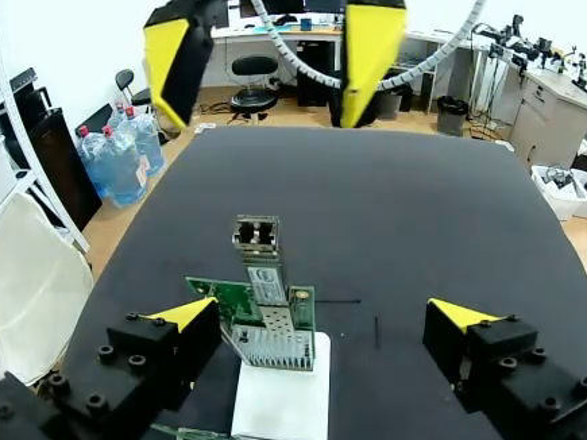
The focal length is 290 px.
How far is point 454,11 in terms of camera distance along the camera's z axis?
5.804 ft

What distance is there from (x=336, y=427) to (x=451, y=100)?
245.6cm

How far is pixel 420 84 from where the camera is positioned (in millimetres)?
2245

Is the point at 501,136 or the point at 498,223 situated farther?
the point at 501,136

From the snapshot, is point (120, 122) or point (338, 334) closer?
point (338, 334)

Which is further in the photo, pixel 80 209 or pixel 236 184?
pixel 80 209

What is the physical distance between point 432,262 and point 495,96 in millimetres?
2321

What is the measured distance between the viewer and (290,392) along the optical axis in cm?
21.4

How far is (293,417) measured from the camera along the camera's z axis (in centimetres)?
19.7

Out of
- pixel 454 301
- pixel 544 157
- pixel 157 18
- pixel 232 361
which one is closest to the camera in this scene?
pixel 157 18

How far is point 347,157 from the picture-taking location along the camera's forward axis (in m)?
0.47

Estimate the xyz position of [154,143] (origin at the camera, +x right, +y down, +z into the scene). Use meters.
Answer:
(-0.948, -0.492, 1.706)

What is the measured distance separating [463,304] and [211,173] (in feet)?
1.36

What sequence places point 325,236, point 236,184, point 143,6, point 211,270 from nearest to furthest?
point 211,270 → point 325,236 → point 236,184 → point 143,6

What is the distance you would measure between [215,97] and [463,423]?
3137mm

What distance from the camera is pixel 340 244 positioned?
1.108 ft

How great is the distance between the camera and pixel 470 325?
0.07 m

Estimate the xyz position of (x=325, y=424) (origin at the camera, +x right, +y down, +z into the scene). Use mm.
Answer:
(22, 175, 195)

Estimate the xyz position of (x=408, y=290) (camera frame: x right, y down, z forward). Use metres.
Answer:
(0.123, 0.079, 0.285)

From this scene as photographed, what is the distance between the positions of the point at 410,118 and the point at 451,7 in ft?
4.00

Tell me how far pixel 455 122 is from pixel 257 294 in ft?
7.63

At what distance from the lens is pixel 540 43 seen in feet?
3.33

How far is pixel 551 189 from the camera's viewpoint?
1178 millimetres
